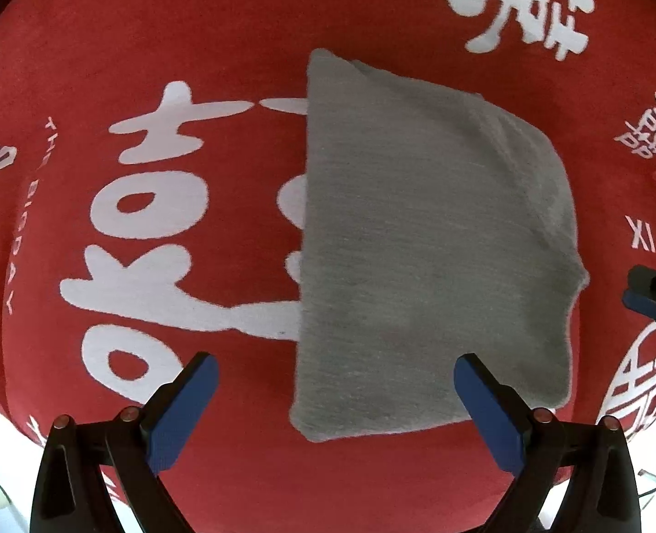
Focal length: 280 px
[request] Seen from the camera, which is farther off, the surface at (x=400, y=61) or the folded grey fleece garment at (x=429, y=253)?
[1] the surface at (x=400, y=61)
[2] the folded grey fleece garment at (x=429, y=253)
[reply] [1] the surface at (x=400, y=61)
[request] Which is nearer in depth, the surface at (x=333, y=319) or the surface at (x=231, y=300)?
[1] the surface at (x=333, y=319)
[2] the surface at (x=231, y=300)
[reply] [1] the surface at (x=333, y=319)
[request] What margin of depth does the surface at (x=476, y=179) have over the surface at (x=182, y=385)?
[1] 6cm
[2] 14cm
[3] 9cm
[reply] [3] 9cm
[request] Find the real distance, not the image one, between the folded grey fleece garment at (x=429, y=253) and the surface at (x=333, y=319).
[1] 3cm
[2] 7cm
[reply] [2] 7cm
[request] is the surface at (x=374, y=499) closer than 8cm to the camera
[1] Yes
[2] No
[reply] [2] No
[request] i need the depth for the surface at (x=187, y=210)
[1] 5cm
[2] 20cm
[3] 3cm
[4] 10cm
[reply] [2] 20cm
